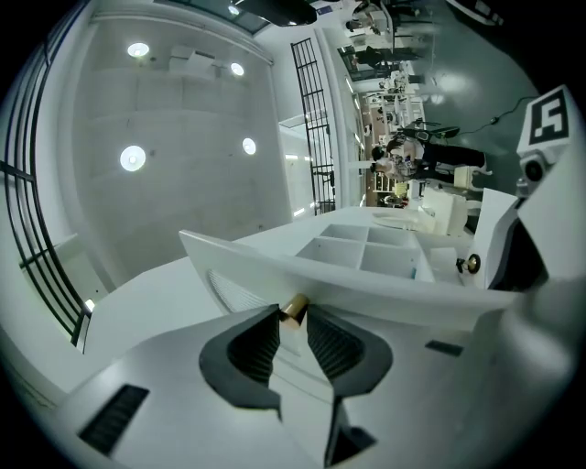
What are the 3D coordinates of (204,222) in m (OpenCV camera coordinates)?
(-2.834, -0.469, 4.065)

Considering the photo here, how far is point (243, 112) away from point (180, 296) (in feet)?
21.055

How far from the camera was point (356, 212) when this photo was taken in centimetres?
222.8

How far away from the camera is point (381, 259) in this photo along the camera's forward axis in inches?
27.14

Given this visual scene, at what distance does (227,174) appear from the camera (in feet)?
14.373

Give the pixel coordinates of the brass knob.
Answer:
[293,309]

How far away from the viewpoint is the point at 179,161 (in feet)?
10.046

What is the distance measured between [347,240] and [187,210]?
4540 mm

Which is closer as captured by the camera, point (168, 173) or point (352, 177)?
point (168, 173)

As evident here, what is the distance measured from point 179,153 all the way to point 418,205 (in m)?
7.298

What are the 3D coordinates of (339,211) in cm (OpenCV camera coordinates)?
(86.9, -46.4, 242.6)

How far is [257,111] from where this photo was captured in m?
4.278

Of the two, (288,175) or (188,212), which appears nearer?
(188,212)

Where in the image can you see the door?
(366, 279)

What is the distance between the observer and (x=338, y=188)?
14.479 feet

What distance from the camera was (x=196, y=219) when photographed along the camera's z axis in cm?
383.5

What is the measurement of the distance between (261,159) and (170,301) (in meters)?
5.589

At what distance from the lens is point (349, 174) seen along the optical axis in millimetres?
4168

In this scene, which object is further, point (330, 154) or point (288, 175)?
point (288, 175)
